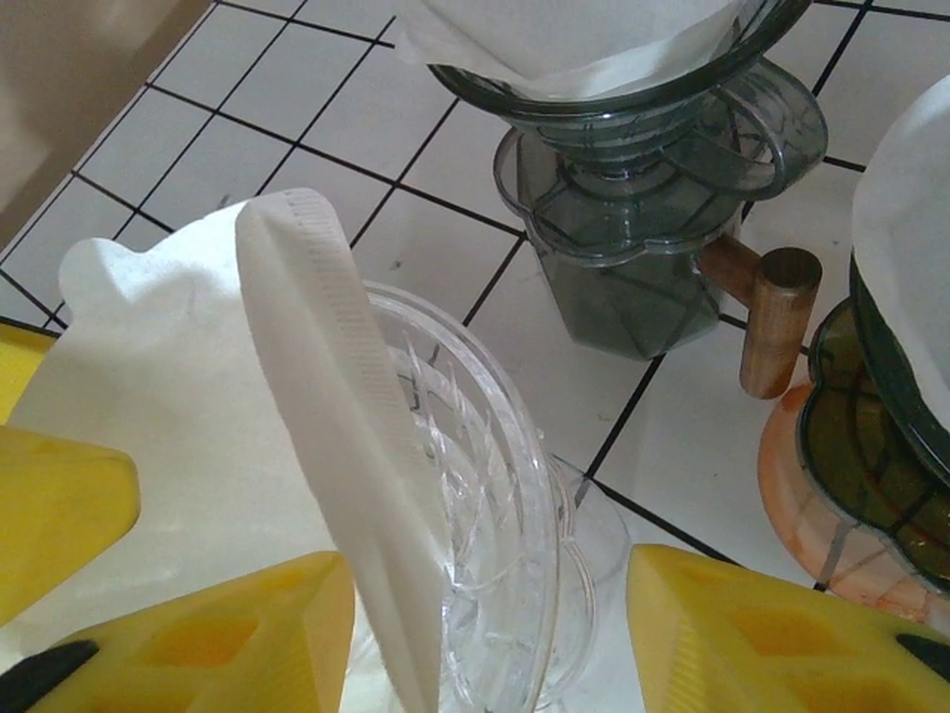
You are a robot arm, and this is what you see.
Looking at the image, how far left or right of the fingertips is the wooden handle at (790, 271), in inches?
Right: 3.8 inches.
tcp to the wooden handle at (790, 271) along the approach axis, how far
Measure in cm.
Approximately 11.0 centimeters.
